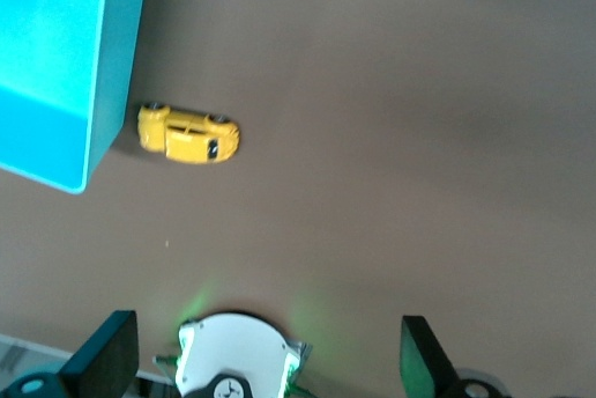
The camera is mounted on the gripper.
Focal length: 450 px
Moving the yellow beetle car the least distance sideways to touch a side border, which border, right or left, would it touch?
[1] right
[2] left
2
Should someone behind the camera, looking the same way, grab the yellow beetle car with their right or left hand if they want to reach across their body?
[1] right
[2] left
1
